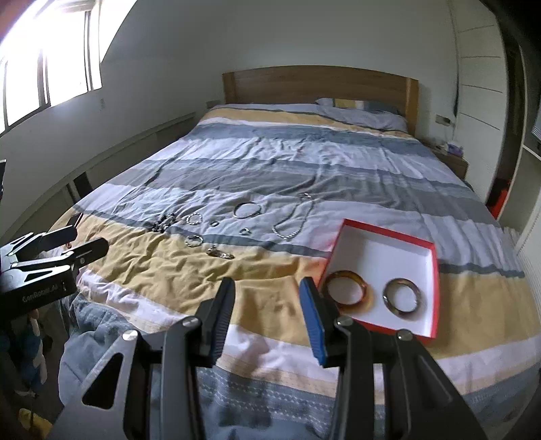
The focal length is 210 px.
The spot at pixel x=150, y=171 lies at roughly 80.1 cm from the camera.
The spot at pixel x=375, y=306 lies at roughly 28.3 cm from the camera.
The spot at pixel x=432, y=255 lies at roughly 30.6 cm from the camera.
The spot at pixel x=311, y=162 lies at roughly 73.5 cm from the camera.
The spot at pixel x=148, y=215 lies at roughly 52.2 cm from the camera.
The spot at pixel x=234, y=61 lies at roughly 154.0 cm from the camera.
